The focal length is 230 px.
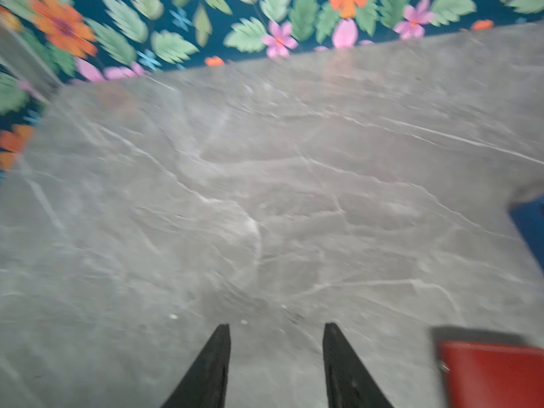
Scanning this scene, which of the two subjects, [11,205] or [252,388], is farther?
[11,205]

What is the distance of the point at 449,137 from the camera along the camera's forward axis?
0.284 meters

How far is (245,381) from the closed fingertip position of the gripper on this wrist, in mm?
133

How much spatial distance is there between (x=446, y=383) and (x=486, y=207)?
0.170m

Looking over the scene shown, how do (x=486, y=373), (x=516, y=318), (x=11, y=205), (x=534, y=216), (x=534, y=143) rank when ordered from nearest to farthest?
(x=486, y=373) < (x=516, y=318) < (x=534, y=216) < (x=534, y=143) < (x=11, y=205)

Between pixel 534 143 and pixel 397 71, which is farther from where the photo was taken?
pixel 397 71

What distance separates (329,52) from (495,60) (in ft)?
0.844

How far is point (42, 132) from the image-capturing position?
404 millimetres

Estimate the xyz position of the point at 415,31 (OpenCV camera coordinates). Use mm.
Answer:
(261, -293, 406)

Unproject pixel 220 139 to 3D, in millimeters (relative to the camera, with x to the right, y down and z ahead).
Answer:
(-76, -87, 335)

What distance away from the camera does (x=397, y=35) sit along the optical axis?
0.410m

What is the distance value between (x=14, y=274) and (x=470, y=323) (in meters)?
0.477

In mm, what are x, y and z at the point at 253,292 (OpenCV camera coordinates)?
(-19, 82, 225)

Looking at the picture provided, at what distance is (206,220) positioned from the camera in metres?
0.272

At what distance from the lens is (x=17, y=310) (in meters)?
0.249

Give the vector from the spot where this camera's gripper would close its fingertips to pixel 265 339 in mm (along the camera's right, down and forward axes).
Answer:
(-8, 62, 111)

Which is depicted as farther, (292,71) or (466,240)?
(292,71)

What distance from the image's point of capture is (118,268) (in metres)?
0.257

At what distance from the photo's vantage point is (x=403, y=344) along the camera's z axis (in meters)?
0.188

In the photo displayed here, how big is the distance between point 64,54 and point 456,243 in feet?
2.325

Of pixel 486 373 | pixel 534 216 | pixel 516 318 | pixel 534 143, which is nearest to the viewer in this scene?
pixel 486 373

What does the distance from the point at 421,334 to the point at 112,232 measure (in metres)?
0.342

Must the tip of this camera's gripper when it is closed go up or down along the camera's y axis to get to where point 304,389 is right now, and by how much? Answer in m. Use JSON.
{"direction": "down", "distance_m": 0.089}

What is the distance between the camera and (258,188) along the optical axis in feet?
0.934

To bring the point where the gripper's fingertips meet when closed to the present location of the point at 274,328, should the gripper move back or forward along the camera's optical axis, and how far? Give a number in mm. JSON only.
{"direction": "forward", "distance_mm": 114}

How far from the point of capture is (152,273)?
25.0 centimetres

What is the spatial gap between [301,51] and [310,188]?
0.985 ft
